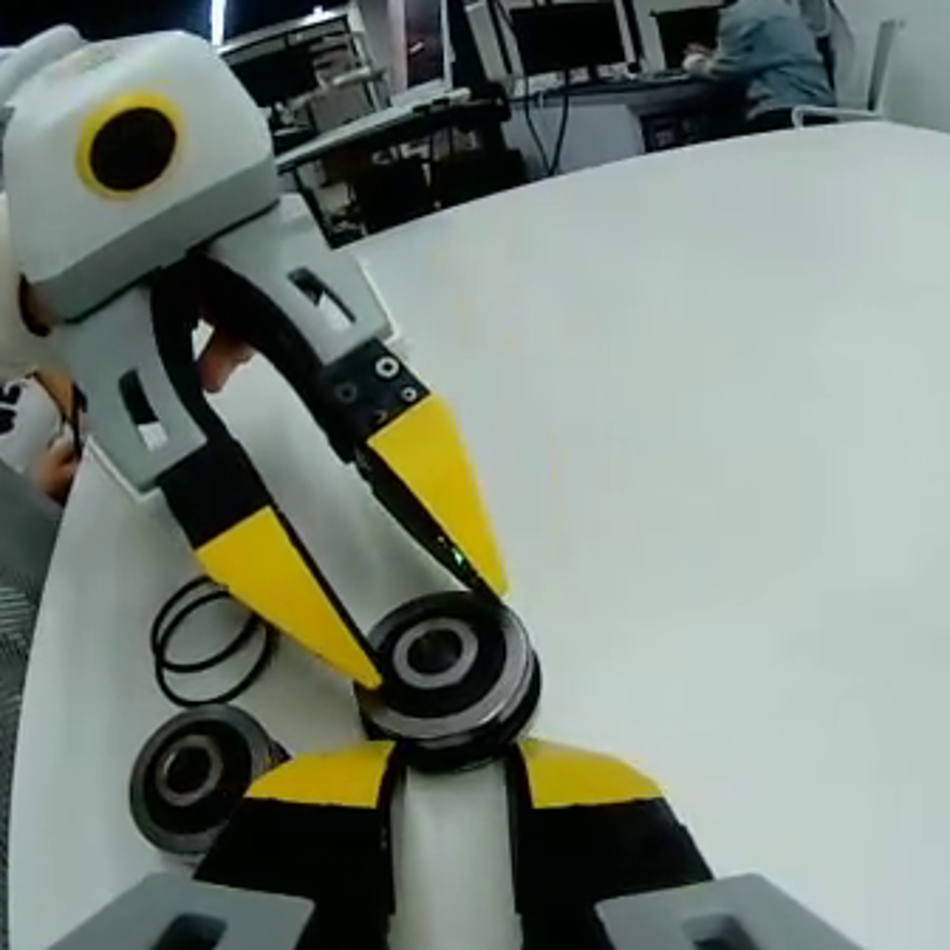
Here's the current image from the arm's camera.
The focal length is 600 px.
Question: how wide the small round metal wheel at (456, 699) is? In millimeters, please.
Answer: Best guess: 34 millimeters.

